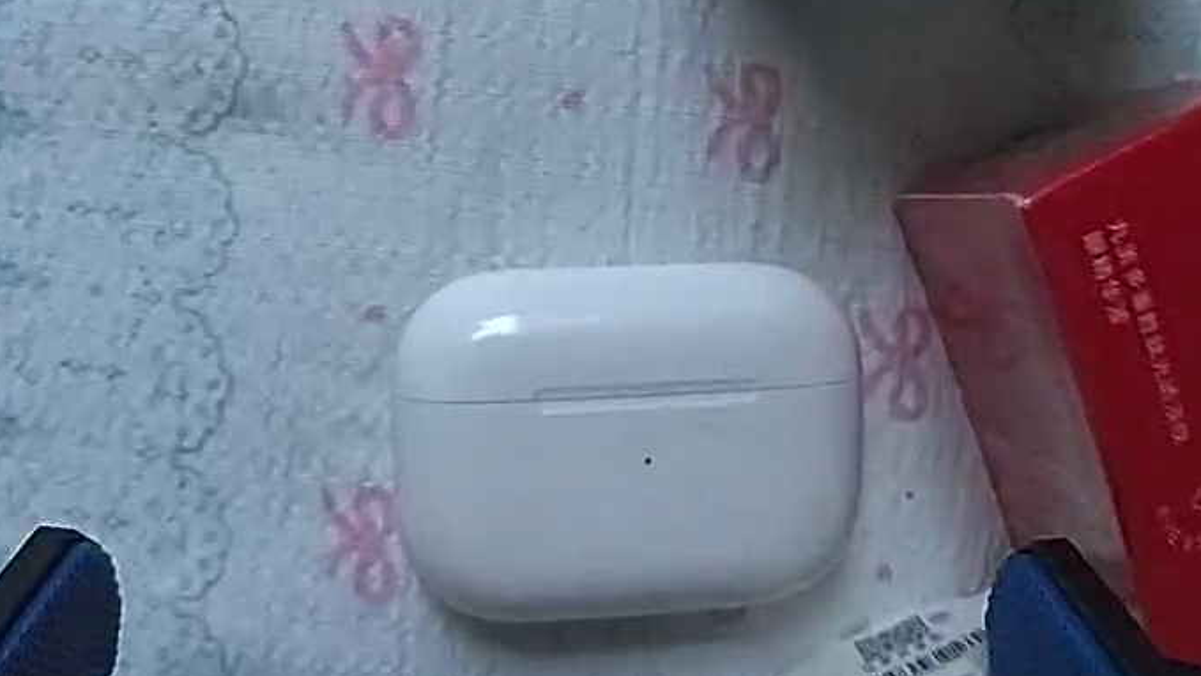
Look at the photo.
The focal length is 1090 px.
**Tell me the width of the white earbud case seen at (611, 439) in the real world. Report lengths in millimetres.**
56

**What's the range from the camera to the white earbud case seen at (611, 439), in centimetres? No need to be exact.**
12

